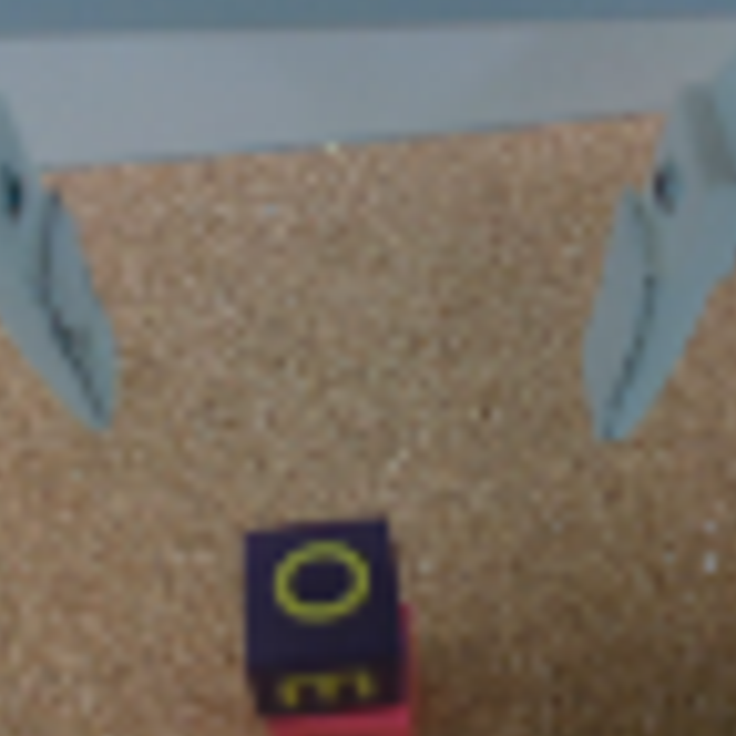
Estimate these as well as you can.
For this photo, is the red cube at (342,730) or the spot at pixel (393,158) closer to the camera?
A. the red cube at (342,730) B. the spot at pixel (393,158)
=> A.
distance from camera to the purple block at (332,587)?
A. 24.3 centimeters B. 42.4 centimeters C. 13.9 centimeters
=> A.
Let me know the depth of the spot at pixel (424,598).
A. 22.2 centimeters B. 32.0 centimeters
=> B.
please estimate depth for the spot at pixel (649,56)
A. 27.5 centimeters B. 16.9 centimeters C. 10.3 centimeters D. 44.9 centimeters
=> D.
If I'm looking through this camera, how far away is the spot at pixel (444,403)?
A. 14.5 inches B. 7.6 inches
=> A.
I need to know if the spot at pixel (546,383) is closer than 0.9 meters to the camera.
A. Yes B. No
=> A.
